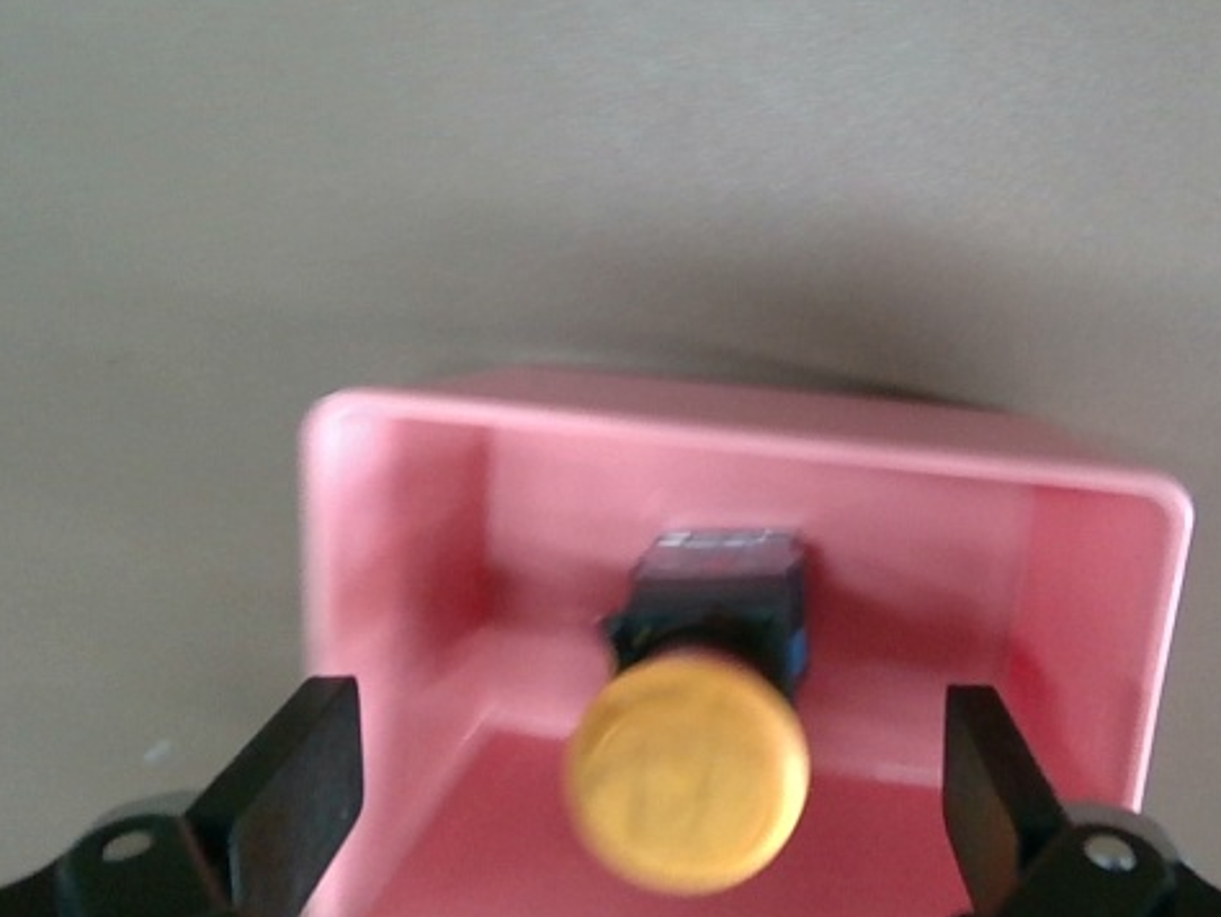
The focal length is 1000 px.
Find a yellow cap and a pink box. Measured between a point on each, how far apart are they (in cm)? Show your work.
Yellow cap: pixel (689, 768), depth ≈ 16.2 cm
Pink box: pixel (482, 511), depth ≈ 23.8 cm
Difference across the image ≈ 6.0 cm
Depth difference = 23.8 − 16.2 = 7.6 cm
Total distance = √(difference across the image² + depth difference²) = √(6.0² + 7.6²) = 9.7 cm
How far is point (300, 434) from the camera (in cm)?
24.9
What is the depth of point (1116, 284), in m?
0.22
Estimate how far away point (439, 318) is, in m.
0.24
